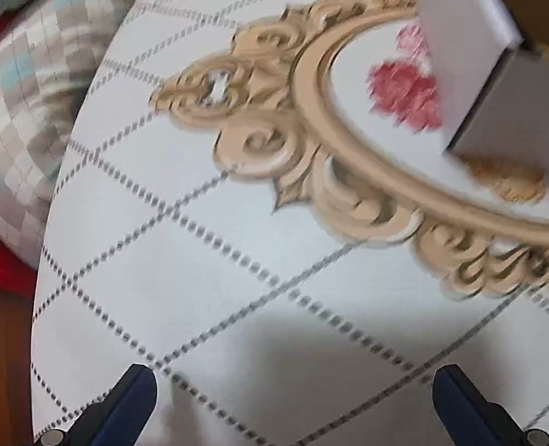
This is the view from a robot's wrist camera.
Which one's nearer, the point at [314, 341] or the point at [74, 56]? Tell me briefly. Answer: The point at [314, 341].
Report the depth value at the point at [335, 205]. In inches, please. Tell me briefly. Answer: 5.4 inches from the camera.
what is distance of the point at [438, 76] to the camera
In inches, please. Tell me briefly. Answer: It's 5.7 inches away.
